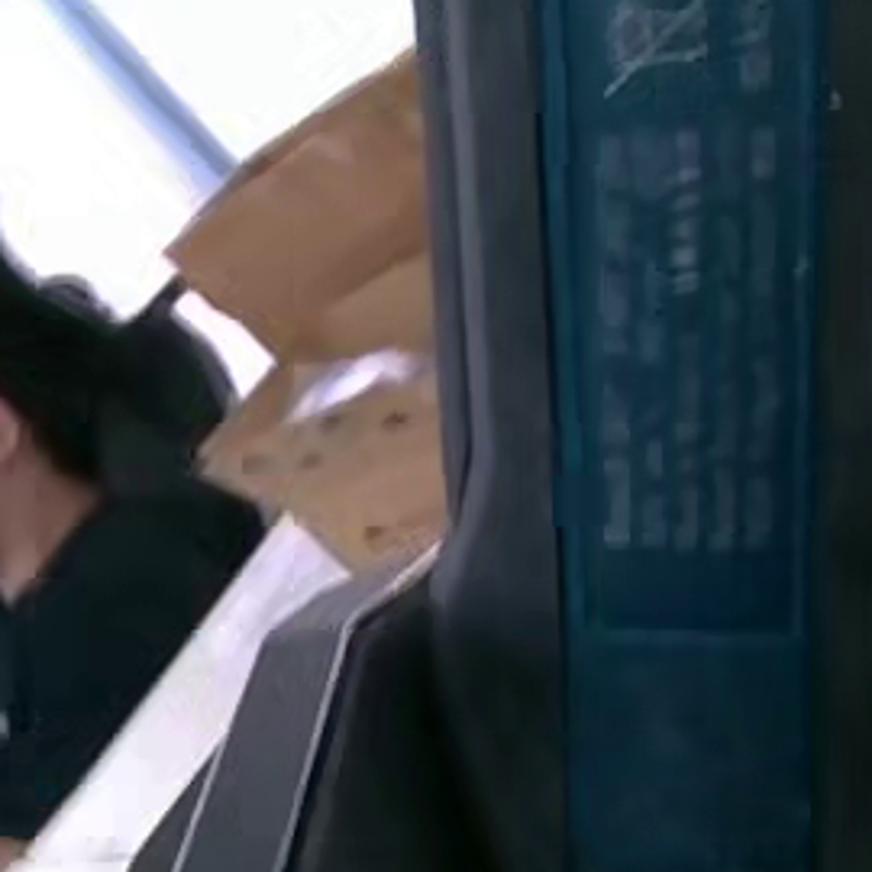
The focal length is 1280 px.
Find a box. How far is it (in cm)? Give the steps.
Location: (314, 240)
Opposite edges: (291, 131), (317, 537)
Apparent span = √((317 - 291)² + (537 - 131)²) = 407 px
Physical span ≈ 19.5 cm
Distance from the camera = focal length · physical span / apparent span = 1280 · 19.5 / 407 = 61.3 cm
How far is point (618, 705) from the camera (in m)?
0.074
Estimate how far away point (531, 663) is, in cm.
7.5
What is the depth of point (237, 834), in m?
0.064
